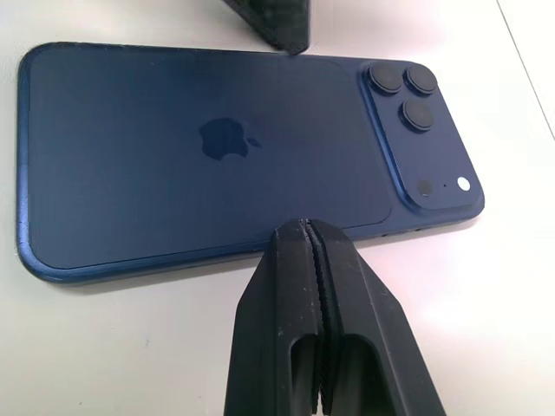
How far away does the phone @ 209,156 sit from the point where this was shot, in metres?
~0.104 metres.
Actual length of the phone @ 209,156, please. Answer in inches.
~6.4 inches.
